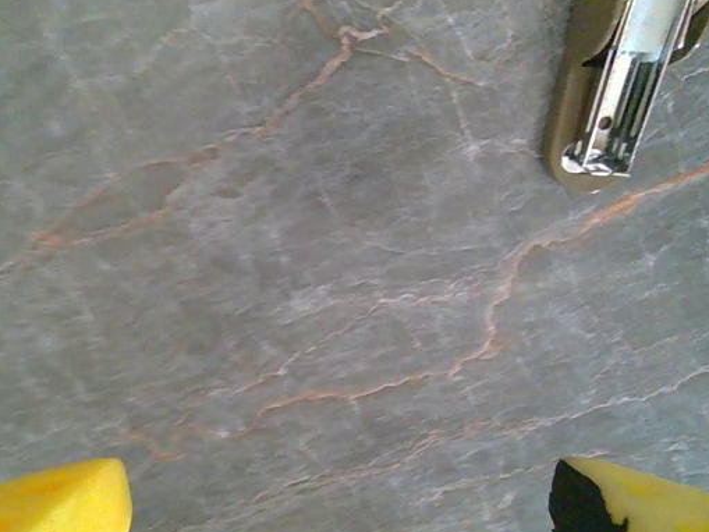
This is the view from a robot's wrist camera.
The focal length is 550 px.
- What distance separates the point at [105, 194] from the camera, in centimeters? Roughly is fine.
- 18 cm
- what depth is the point at [297, 241] at
Answer in centimeters. Roughly is fine.
- 19 cm
- From the camera, how far is the point at [411, 155], in centimeters? Roughly is fine.
- 18 cm
- Nearer to camera: the stapler at pixel [619, 75], or the point at [55, 294]?
- The stapler at pixel [619, 75]
- Quick one: depth of the point at [631, 223], in centimeters? Roughly is fine.
- 20 cm
- Q: distance between the stapler at pixel [619, 75] and the point at [323, 468], in centimeters? Roughly is fine.
- 18 cm
